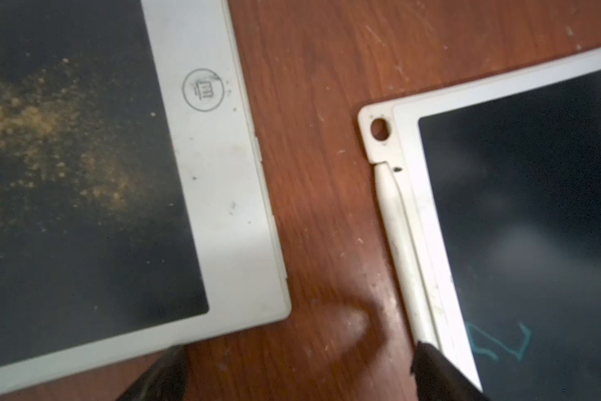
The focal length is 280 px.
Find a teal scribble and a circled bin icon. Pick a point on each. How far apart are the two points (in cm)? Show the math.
Teal scribble: at (499, 340), depth ≈ 11.0 cm
Circled bin icon: at (203, 89), depth ≈ 9.4 cm
Gap across the image ≈ 14.2 cm
Depth gap = 11.0 − 9.4 = 1.6 cm
Distance = √(gap across the image² + depth gap²) = √(14.2² + 1.6²) = 14.3 cm
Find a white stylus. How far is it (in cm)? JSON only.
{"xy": [405, 242], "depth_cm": 10.3}
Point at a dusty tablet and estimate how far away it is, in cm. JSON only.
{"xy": [41, 263], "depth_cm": 8.8}
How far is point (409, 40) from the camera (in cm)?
10.5
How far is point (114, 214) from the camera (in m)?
0.091
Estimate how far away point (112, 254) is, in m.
0.091
